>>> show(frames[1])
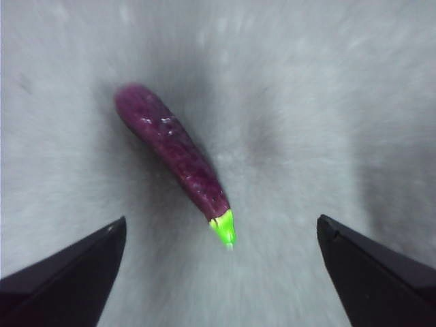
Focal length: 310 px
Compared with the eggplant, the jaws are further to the right in the image.
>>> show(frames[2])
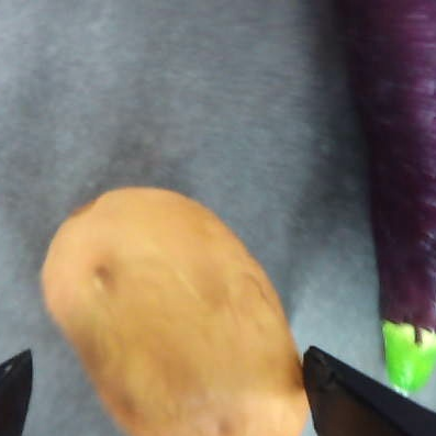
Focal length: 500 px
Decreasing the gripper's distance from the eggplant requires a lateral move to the right.
